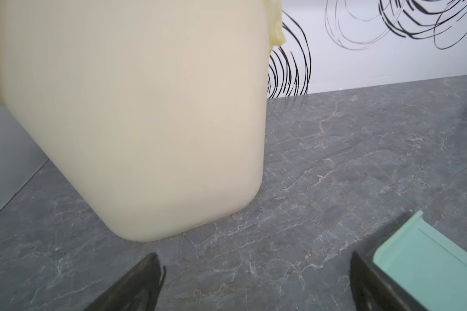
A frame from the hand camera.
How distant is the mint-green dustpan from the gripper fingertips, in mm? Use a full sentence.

The gap between the jaw tips and the mint-green dustpan is about 204 mm.

